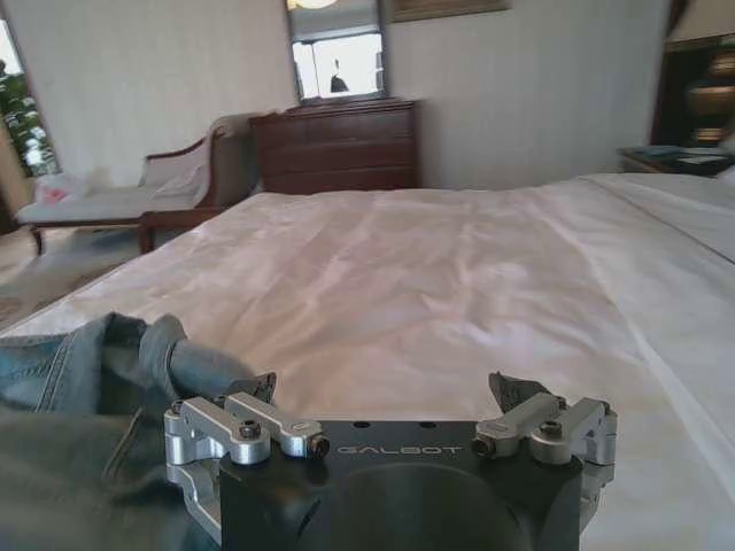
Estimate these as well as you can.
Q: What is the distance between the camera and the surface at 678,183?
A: Around 1.156 metres
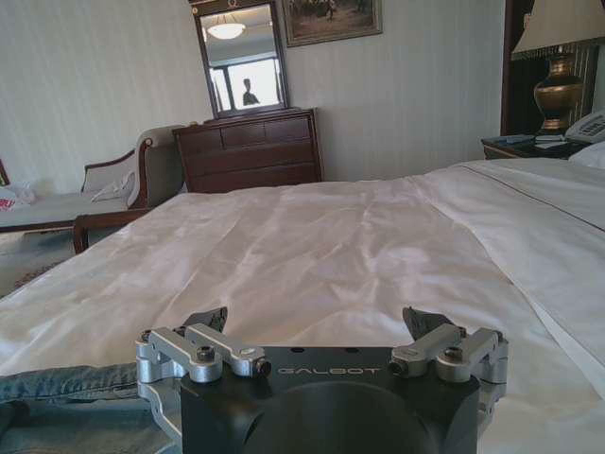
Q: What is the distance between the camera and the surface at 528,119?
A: Around 3.041 metres
